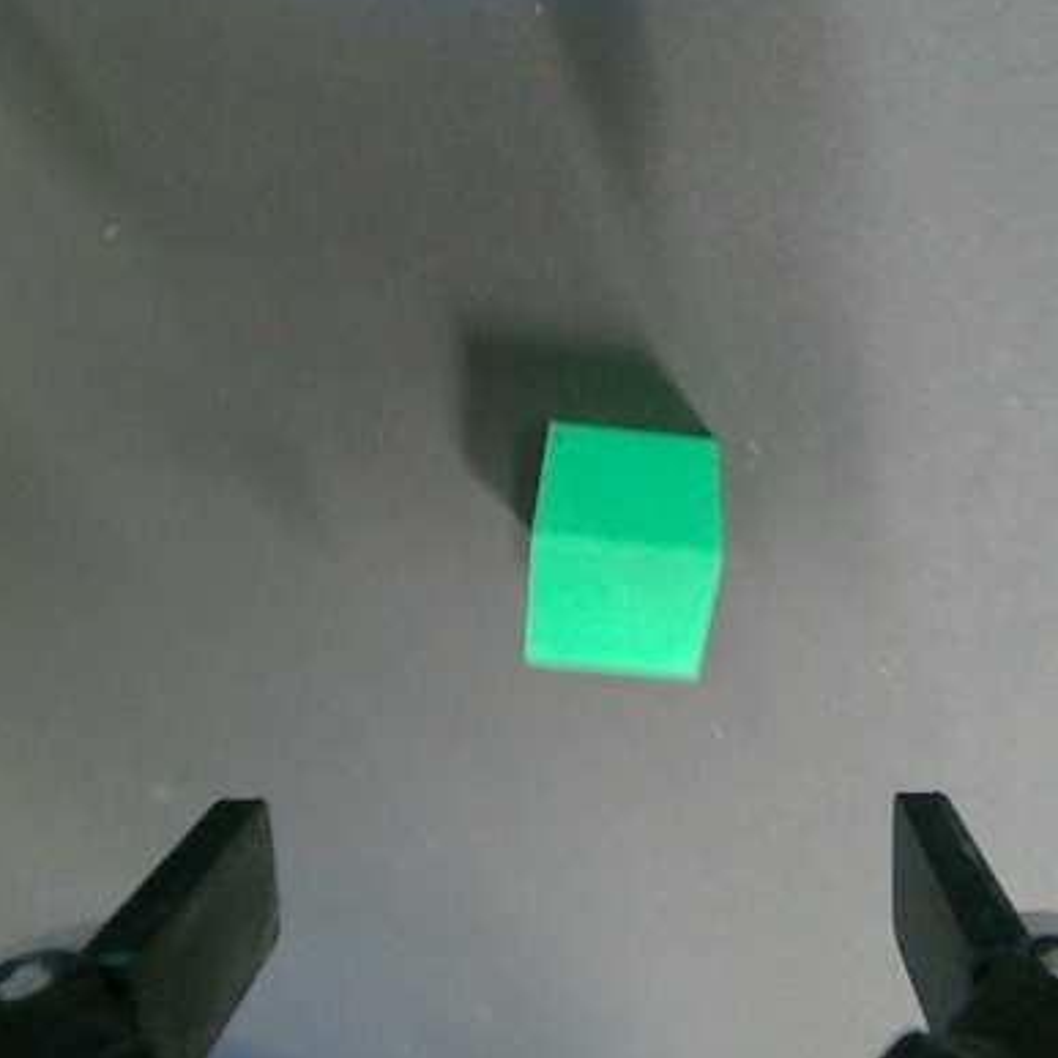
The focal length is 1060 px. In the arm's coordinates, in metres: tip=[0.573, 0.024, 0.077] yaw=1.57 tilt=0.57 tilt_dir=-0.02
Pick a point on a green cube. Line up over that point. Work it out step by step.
Green cube: at (621, 548)
Where the gripper would land: (601, 636)
Offset right in the image: about 0.005 m
Offset up in the image: about 0.021 m
Image right, in the arm's axes = (cos(yaw), sin(yaw)) = (cos(1.57), sin(1.57)) = (0.001, 1.000)
Image up, in the arm's axes = (-sin(yaw), cos(yaw)) = (-1.000, 0.001)
Move = offset right * image right + offset up * image up = 0.005 * (0.001, 1.000) + 0.021 * (-1.000, 0.001) = (-0.021, 0.005) m
New position = tip + move = (0.573, 0.024) + (-0.021, 0.005) = (0.552, 0.029) m
Distance to move = sqrt((-0.021)^2 + 0.005^2) = 0.022 m
Already lined up (within 0.02 m)? 0.022 >= 0.02, so no
